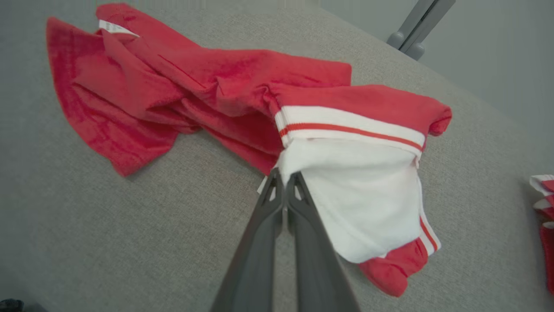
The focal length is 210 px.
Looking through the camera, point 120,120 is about 169 millimetres away.
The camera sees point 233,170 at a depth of 189 millimetres.
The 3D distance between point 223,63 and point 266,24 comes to 184 millimetres.
